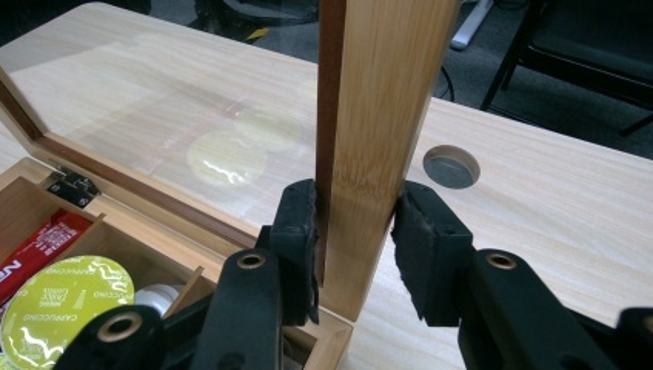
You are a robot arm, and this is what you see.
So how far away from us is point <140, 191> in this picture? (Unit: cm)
17.9cm.

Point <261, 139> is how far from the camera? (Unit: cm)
31.9cm.

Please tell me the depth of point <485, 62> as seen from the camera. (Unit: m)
1.418m.

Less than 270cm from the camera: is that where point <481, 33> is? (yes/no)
Yes.

